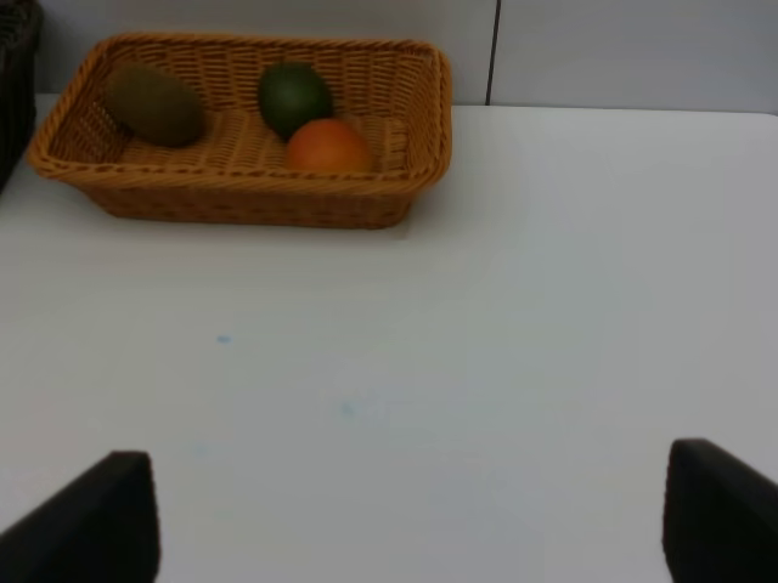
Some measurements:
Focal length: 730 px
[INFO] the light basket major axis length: 29.7 centimetres.
